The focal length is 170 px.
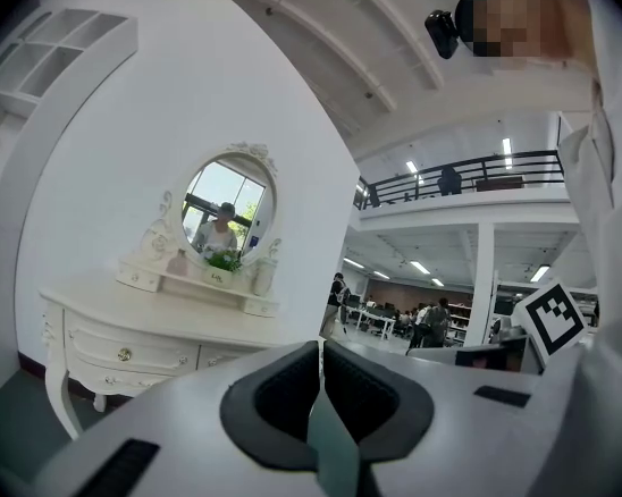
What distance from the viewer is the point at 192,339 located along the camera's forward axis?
38.0 centimetres

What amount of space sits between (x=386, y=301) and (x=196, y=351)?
5.51 metres

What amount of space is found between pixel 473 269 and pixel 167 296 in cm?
581.0

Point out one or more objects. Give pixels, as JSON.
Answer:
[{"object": "table", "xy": [132, 319]}]

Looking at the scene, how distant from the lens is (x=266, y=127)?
88.1cm

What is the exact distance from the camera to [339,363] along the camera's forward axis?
0.267ft

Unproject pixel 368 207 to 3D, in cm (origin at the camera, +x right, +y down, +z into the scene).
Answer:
(130.0, -96.2, 374.9)

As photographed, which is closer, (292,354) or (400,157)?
(292,354)

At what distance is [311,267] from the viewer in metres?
1.11

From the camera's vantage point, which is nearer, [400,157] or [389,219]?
[389,219]

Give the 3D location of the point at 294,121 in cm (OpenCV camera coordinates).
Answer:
(-11.7, -83.6, 99.7)

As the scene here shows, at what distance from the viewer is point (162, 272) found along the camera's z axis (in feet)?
1.80

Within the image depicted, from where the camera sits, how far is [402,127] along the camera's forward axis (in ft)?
11.62

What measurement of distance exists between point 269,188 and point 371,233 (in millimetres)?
2814

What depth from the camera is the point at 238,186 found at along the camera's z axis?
33.47 inches

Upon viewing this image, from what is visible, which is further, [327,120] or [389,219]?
[389,219]

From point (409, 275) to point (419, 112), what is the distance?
450.5 centimetres

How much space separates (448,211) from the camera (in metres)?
2.15
